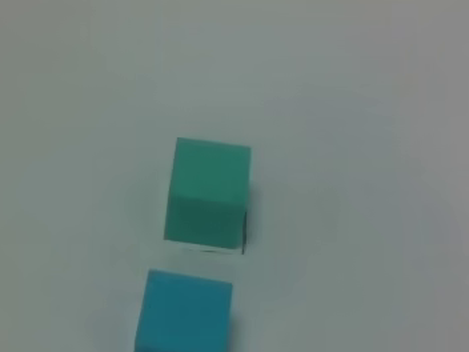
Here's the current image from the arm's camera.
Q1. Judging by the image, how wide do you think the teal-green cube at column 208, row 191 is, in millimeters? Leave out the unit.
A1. 40

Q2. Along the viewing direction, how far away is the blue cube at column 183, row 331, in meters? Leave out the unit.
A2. 0.364

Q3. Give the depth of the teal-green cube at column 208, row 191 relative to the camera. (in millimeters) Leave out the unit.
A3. 414

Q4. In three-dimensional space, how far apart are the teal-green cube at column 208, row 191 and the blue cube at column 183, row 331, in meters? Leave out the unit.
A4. 0.084

